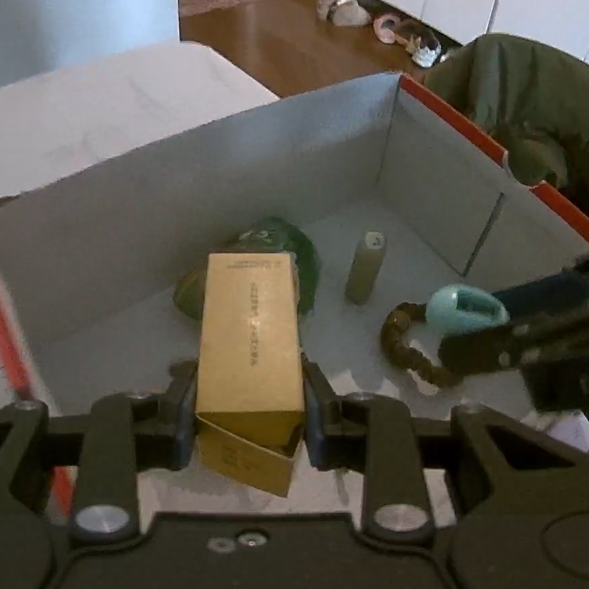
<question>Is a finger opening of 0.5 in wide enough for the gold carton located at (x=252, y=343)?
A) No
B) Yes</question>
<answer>A)</answer>
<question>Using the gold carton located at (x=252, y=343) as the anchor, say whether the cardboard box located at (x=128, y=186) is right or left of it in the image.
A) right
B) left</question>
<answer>B)</answer>
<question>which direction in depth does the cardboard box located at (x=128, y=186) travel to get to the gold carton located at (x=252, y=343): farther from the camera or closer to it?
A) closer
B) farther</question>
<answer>A)</answer>
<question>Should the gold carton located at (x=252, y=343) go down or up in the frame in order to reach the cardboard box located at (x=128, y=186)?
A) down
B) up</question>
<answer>B)</answer>
